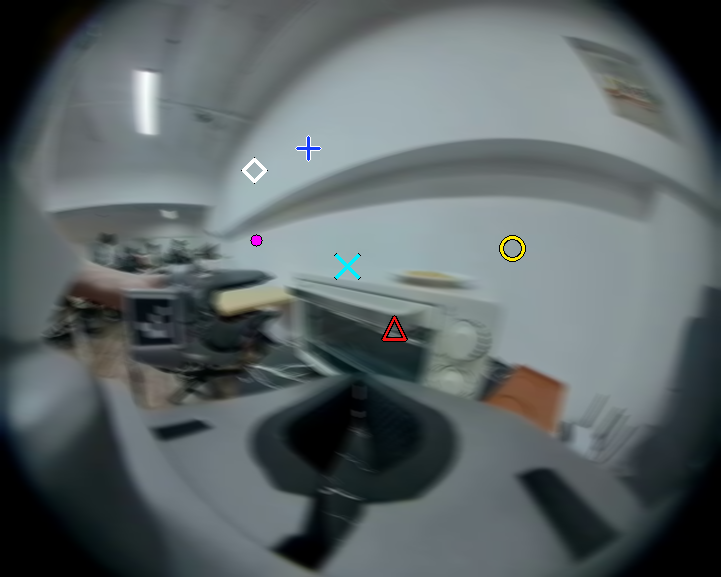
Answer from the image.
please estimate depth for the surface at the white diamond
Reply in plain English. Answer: I'd estimate 1502 mm.
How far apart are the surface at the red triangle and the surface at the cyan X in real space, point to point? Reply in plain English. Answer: The distance is about 859 mm.
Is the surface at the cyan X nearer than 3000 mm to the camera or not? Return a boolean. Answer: True
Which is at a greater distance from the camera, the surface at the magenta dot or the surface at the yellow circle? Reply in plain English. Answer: The farther one is the surface at the magenta dot.
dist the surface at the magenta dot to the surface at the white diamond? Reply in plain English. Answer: The distance is about 825 mm.
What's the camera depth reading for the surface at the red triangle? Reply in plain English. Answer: I'd estimate 196 mm.
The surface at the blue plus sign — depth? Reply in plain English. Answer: Maybe 931 mm.
